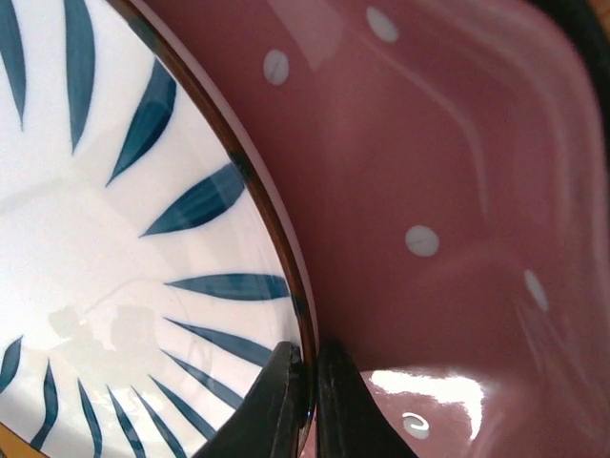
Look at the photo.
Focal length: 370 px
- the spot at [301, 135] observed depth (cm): 7
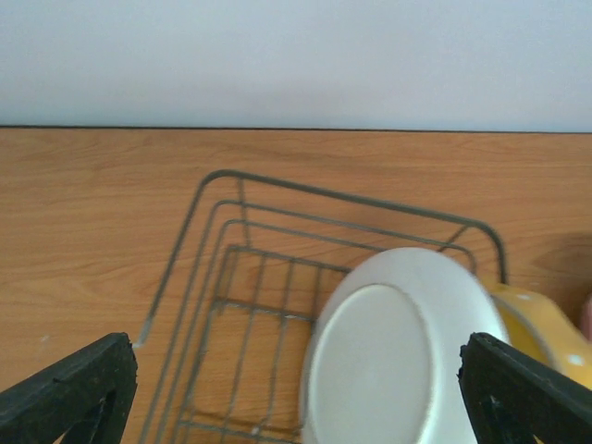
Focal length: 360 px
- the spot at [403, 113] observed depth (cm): 47
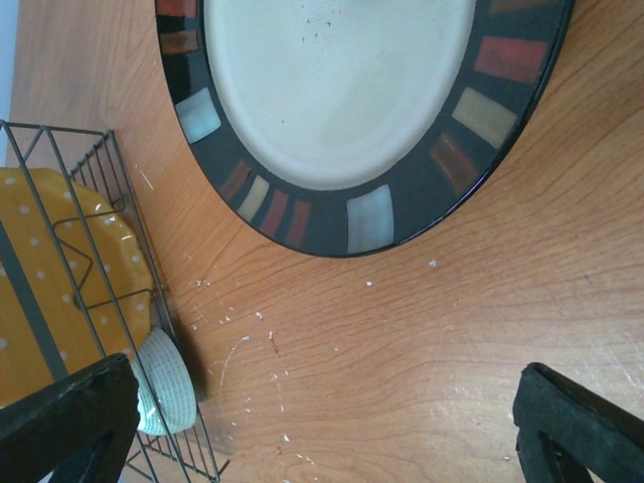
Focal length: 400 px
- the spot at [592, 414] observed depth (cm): 7
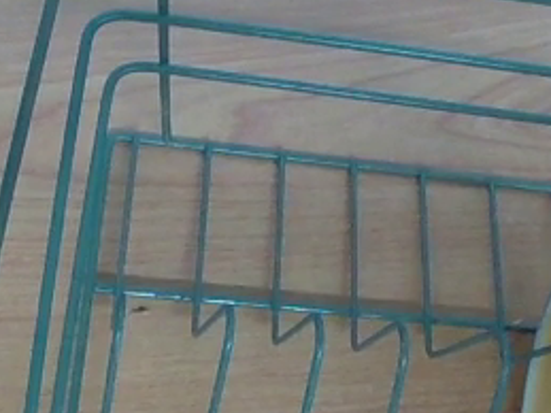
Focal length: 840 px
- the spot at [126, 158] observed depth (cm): 33
